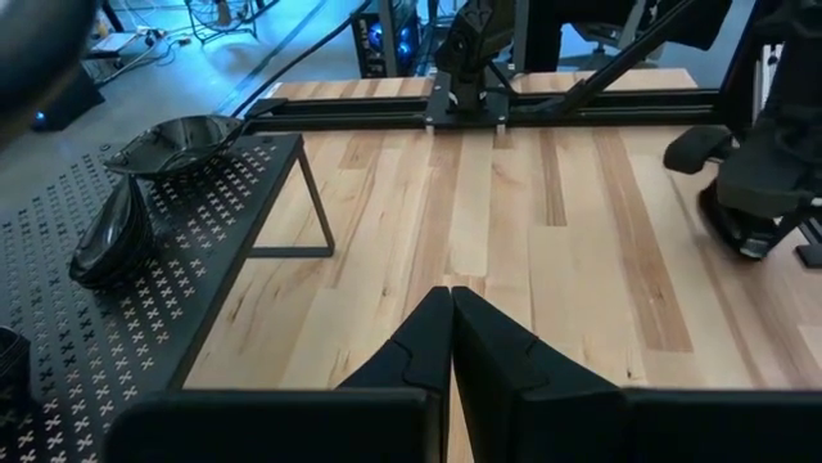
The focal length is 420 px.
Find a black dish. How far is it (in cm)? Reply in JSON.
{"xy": [175, 147], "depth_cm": 34.4}
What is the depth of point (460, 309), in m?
0.090
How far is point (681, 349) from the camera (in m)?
0.352
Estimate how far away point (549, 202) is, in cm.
50.4
